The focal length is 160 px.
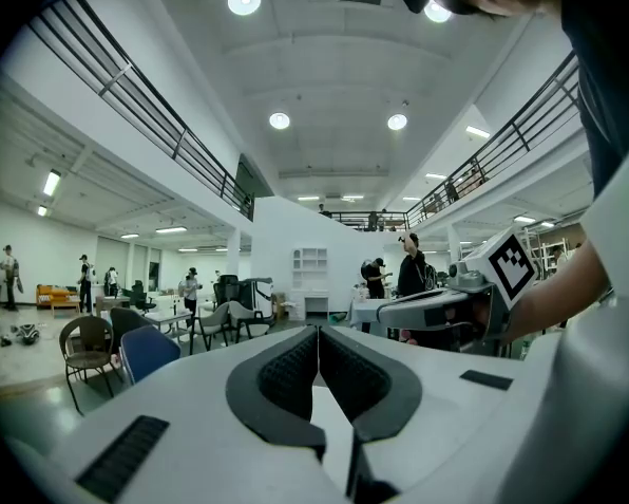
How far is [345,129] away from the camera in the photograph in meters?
4.897

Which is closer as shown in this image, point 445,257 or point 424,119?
point 424,119

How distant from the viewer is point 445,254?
7.795 metres

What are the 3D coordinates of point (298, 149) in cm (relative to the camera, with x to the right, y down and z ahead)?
(-70.5, -433.9, 604.2)

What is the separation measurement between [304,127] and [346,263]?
5026 millimetres

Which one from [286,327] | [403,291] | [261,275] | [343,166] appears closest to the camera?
[403,291]

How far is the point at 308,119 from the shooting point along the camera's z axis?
4512mm

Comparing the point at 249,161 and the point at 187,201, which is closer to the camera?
the point at 187,201

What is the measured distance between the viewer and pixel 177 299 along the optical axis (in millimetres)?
5124

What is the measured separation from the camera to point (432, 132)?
387.3 centimetres

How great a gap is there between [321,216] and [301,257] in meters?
1.525

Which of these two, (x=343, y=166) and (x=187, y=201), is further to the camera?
(x=343, y=166)

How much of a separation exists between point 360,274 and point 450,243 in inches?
116.14

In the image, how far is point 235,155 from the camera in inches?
175.23

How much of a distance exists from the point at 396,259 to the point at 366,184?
4.599 m

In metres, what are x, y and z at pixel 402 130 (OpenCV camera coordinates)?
(3.170, -4.384, 4.456)

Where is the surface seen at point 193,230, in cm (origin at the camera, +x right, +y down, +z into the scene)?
(-414.0, -70.7, 470.7)

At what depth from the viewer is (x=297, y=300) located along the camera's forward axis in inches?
171.34

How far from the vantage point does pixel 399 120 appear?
11.243 feet

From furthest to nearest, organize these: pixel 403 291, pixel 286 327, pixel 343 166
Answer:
pixel 343 166
pixel 286 327
pixel 403 291

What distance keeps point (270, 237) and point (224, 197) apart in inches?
73.62

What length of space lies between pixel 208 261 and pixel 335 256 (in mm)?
5785

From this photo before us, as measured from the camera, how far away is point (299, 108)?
4.009m
